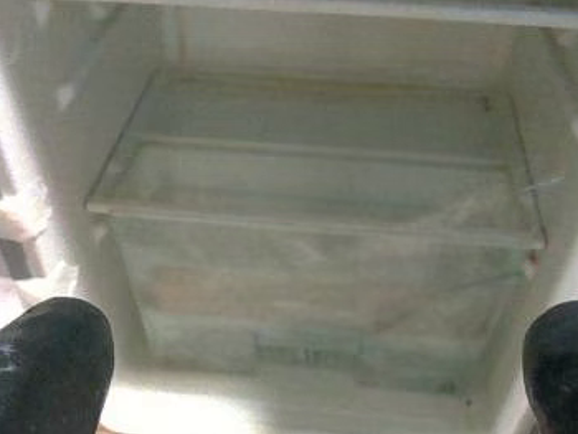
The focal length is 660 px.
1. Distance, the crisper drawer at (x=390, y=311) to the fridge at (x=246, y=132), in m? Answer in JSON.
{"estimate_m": 0.228}
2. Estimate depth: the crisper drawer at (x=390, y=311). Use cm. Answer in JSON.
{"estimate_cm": 62.4}
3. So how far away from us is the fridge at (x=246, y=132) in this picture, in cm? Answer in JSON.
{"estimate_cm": 66.3}
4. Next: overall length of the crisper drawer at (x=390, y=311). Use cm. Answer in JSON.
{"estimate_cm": 34.2}
